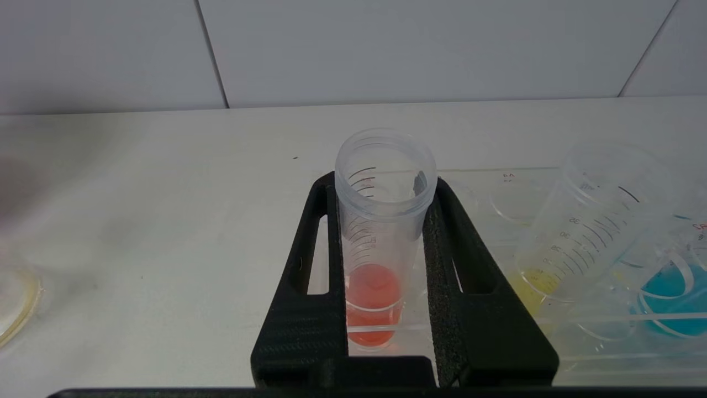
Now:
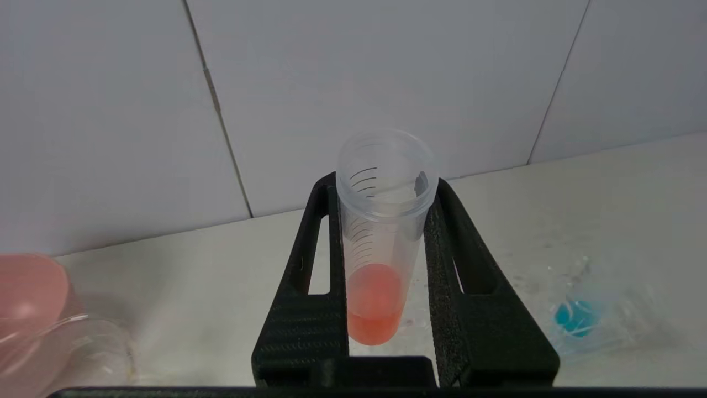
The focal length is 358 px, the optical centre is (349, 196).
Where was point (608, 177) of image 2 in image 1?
out of view
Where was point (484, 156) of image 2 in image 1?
[551, 72]
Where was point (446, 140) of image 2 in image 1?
[500, 32]
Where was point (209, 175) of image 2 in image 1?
[168, 30]
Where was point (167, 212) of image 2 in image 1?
[118, 78]
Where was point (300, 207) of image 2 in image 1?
[289, 103]
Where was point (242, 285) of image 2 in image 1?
[185, 178]
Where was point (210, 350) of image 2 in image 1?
[114, 245]
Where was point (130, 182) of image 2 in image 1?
[64, 21]
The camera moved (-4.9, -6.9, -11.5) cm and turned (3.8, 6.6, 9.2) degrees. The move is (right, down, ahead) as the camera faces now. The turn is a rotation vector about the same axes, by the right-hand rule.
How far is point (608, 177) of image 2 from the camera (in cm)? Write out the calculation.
Same point in image 1: out of view, so can't triangulate
Estimated depth ≈ 49.8 cm
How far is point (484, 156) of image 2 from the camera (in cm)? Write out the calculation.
Same point in image 1: (551, 72)
Lens distortion: small
Without the rotation = (551, 72) rotated by (-3.8, -6.6, -9.2) degrees = (478, 79)
Shift in y = 79 - 156 = -77 px
Pixels from centre = 79 - 196 = -117 px
Depth = (focal length × move down - pixels from centre × move ahead) / shift = (358 × (-6.9) - (-117) × (-11.5)) / (-77) = (-2470.2 - 1345.5) / (-77) = -3815.7 / (-77) = 49.6 cm
